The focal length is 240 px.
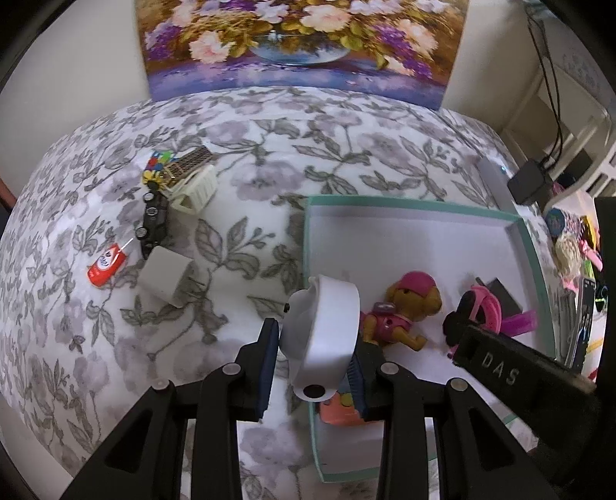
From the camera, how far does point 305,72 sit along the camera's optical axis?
31.1 cm

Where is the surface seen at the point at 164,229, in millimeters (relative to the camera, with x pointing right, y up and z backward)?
(-139, 34, -199)

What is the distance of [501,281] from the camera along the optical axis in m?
0.20

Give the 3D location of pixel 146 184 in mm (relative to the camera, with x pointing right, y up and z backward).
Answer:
(-182, 91, -213)

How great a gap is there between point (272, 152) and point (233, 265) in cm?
14.1

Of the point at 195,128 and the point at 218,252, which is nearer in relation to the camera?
the point at 218,252

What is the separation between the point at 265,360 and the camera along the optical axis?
0.08 m

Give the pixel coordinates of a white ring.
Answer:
(320,331)

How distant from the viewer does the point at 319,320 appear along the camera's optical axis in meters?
0.09

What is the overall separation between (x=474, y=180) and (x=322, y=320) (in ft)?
1.09

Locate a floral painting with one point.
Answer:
(297,42)

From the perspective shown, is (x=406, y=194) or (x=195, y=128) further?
(x=195, y=128)

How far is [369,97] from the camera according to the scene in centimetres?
33.2

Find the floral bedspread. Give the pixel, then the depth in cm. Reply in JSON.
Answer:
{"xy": [270, 162], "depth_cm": 24.5}

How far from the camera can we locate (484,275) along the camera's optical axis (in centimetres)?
20.6

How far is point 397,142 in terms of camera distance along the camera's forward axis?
280 mm

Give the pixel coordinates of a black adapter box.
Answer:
[528,185]

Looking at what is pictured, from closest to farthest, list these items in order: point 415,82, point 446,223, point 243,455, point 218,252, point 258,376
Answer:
point 258,376 < point 243,455 < point 218,252 < point 446,223 < point 415,82

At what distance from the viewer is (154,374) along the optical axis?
15.7 cm

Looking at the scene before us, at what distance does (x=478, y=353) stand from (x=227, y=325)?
0.568 feet

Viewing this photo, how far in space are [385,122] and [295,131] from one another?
0.449 feet
